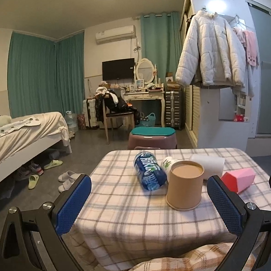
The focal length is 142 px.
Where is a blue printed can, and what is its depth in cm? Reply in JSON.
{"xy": [150, 170], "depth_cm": 33.3}
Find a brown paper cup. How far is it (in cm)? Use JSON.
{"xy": [185, 185], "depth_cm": 26.2}
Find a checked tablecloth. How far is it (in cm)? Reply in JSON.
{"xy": [131, 208], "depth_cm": 29.4}
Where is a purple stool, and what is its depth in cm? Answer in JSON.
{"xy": [153, 137], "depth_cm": 91.3}
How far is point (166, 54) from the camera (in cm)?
250.1
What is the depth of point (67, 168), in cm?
138.1
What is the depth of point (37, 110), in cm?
249.8
